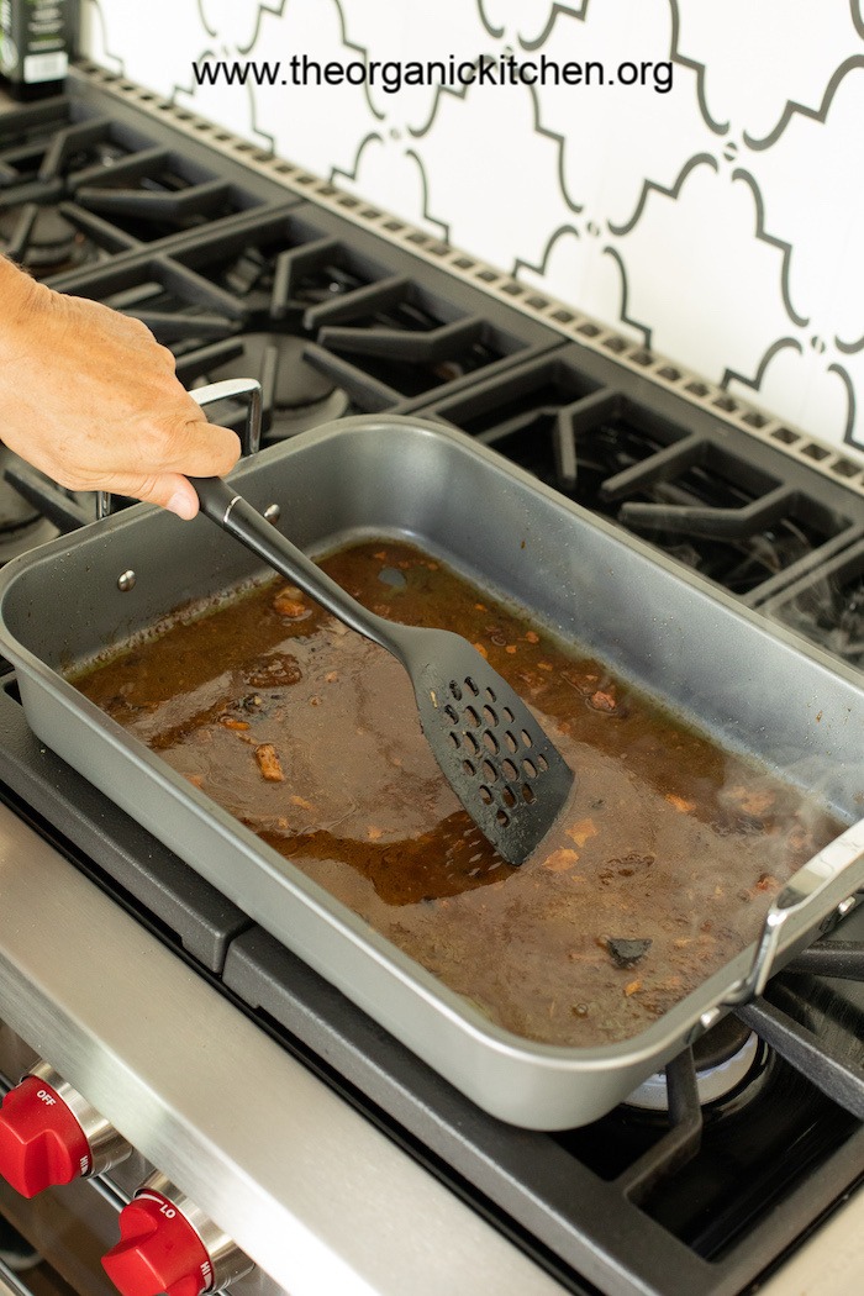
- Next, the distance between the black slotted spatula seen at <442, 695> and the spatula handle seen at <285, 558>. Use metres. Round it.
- The actual distance between the black slotted spatula seen at <442, 695> and the spatula handle seen at <285, 558> is close to 0.10 m.
